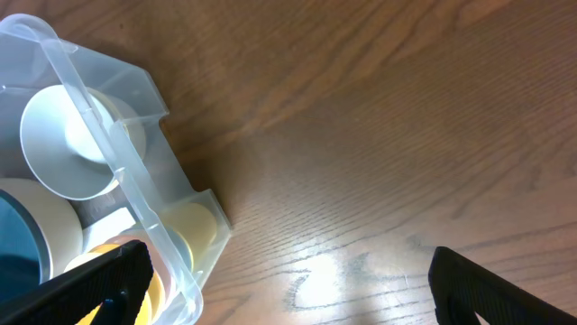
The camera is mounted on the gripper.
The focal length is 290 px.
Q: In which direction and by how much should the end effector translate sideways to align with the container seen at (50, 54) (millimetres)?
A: left by 174
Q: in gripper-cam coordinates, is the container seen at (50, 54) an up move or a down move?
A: up
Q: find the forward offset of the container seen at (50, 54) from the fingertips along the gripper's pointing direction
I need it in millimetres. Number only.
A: 153
